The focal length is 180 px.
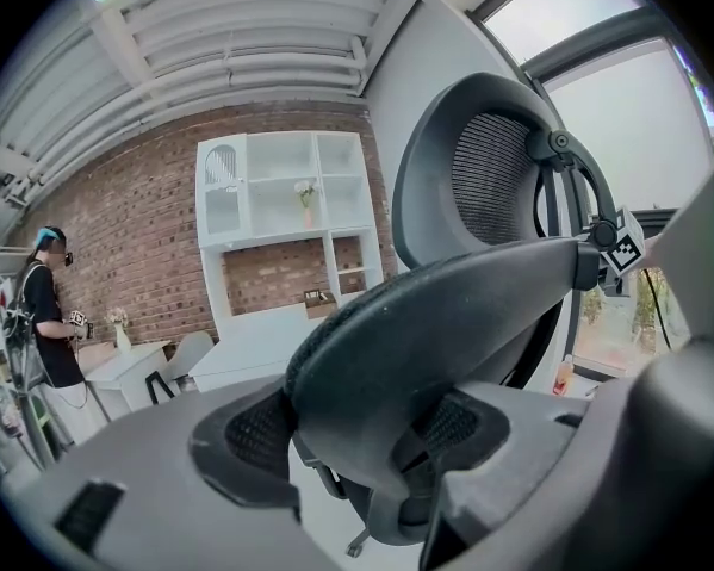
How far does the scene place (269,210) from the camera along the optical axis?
1.054 m

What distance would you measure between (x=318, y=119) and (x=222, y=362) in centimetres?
183.1

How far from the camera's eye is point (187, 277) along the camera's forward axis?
98.4 centimetres

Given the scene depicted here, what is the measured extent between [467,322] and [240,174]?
1156 millimetres

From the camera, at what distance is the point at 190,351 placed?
0.917 meters

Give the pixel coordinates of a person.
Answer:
(51,329)

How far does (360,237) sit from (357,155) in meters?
0.567

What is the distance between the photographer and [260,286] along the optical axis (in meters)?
1.161

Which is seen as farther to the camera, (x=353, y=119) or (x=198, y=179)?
(x=353, y=119)

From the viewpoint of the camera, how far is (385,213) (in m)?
1.437

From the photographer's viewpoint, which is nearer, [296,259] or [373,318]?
[373,318]

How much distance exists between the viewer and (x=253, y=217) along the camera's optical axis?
892 millimetres

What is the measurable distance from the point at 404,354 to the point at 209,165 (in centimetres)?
126.8

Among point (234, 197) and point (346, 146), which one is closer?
point (234, 197)

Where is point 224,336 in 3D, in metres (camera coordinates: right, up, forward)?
(-0.739, -0.289, 0.852)

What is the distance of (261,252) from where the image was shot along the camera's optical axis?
3.763 ft

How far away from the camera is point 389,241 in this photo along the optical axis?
1.463 m

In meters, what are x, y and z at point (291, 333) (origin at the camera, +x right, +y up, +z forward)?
(-0.322, -0.236, 0.840)
